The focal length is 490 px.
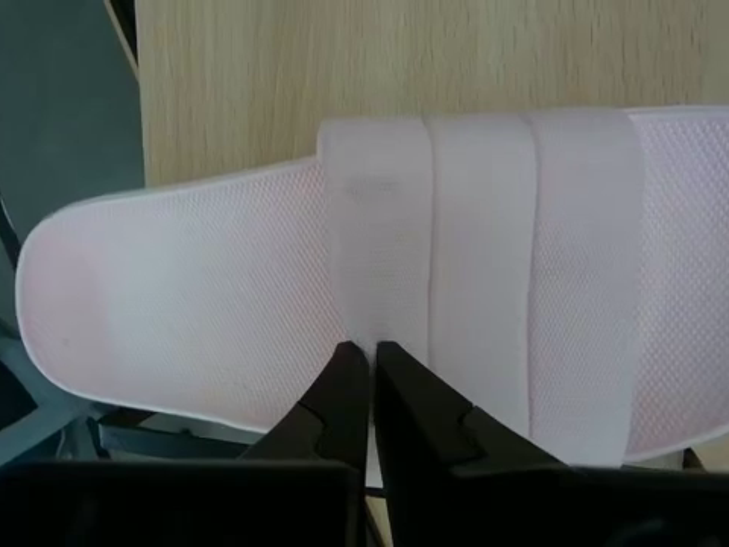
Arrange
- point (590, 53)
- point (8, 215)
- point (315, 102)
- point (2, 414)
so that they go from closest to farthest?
point (590, 53)
point (315, 102)
point (2, 414)
point (8, 215)

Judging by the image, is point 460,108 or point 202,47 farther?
point 202,47

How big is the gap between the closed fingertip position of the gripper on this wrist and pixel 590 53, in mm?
115

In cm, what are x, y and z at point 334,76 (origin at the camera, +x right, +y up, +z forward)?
(-1.1, 6.9, 17.2)

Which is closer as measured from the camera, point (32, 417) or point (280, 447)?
point (280, 447)

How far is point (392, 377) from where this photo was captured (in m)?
0.086

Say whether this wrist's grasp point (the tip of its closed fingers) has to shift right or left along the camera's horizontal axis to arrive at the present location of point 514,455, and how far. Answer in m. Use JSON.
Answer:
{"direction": "right", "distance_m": 0.017}

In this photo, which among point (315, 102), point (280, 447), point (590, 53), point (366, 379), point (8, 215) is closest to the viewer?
point (280, 447)

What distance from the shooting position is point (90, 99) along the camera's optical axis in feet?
4.490

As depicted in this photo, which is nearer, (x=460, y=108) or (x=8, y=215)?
(x=460, y=108)

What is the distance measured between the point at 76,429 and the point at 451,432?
3.715 feet

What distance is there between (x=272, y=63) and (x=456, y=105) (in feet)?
0.225

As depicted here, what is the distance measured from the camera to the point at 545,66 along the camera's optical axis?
15.4cm

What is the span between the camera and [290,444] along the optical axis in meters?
0.062

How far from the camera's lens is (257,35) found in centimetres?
17.8

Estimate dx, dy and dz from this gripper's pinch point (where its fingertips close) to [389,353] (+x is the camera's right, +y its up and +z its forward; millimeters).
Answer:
(4, 5, -12)

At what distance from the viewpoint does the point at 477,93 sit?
0.161 metres

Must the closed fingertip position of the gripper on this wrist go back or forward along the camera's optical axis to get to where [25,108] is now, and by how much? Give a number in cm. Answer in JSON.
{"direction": "forward", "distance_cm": 133.3}

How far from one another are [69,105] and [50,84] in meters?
0.098

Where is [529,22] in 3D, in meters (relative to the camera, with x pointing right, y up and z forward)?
(0.050, 0.076, 0.154)

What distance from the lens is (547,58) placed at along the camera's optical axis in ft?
0.505

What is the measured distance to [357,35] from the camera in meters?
0.168

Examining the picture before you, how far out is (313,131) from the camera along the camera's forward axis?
17.6 cm

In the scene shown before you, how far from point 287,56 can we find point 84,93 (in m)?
1.505

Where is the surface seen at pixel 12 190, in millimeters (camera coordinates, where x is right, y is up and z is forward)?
(-1135, 268, 1491)

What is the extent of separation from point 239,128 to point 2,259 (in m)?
1.781
